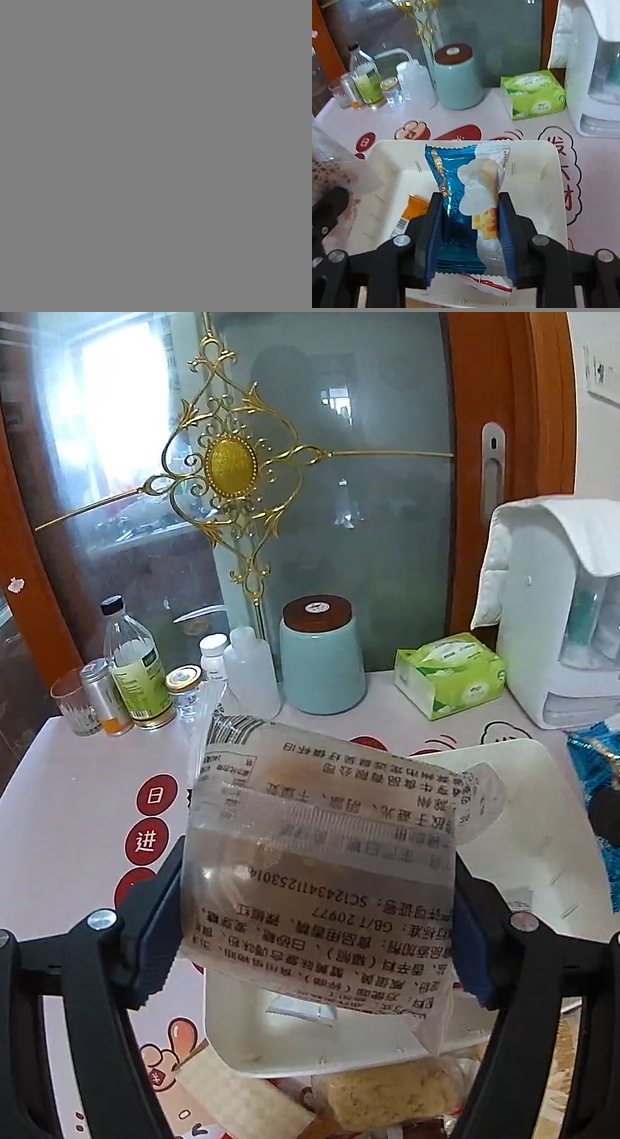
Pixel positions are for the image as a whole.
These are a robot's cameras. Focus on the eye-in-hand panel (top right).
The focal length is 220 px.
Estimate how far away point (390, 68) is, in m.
0.58
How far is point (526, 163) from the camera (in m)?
0.37
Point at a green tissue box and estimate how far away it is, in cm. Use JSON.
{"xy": [532, 93], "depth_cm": 44.8}
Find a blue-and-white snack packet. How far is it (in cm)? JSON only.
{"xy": [469, 181], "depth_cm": 11.1}
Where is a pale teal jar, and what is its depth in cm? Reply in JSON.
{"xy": [456, 77], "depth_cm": 46.5}
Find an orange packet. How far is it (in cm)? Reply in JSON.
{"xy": [415, 206], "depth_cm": 36.1}
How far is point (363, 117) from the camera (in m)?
0.57
